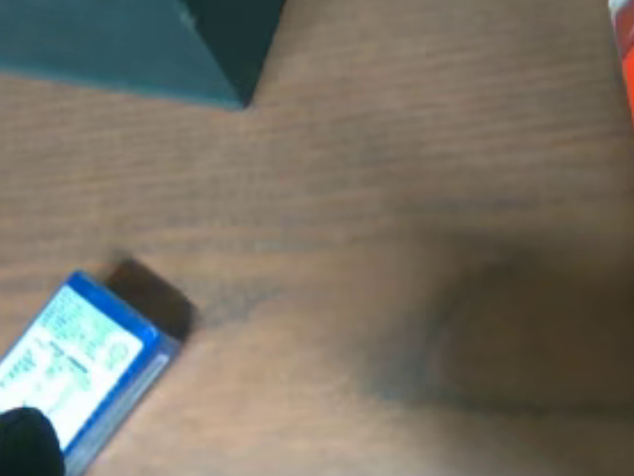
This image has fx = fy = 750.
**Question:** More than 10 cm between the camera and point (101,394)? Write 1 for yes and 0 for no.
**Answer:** 1

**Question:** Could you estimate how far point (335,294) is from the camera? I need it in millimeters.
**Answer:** 250 mm

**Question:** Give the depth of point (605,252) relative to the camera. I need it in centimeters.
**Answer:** 23.3 cm

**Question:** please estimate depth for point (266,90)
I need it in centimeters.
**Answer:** 28.2 cm

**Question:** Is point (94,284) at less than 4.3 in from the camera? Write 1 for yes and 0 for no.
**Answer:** 0

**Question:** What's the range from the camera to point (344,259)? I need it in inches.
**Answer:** 10.0 in

